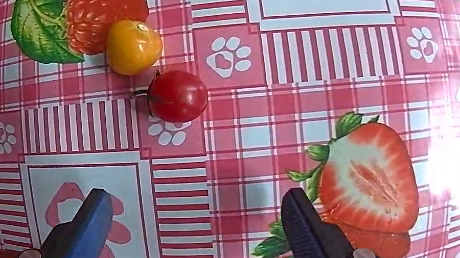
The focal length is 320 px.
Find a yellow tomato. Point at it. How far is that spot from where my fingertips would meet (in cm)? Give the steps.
Where the fingertips would meet: at (198, 200), depth ~ 12.9 cm
Yellow tomato: at (133, 46), depth ~ 12.5 cm
Ahead = object depth - fingertip depth = 12.5 - 12.9 = -0.4 cm
Right of the fingertips ~ -2.6 cm
Down from the fingertips ~ -6.4 cm
Distance = sqrt(ahead**2 + right**2 + down**2) = sqrt((-0.4)**2 + (-2.6)**2 + (-6.4)**2) = 6.9 cm
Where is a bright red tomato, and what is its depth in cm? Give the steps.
Position in the image: (176, 94)
Edges: (147, 96), (207, 96)
Span in the image = 207 - 147 = 60 px
Real span ~ 2.4 cm
Depth = focal length * real span / span in the image = 320 * 2.4 / 60 = 12.8 cm
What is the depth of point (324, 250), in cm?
7.6
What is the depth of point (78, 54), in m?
0.15
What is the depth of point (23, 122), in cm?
15.4
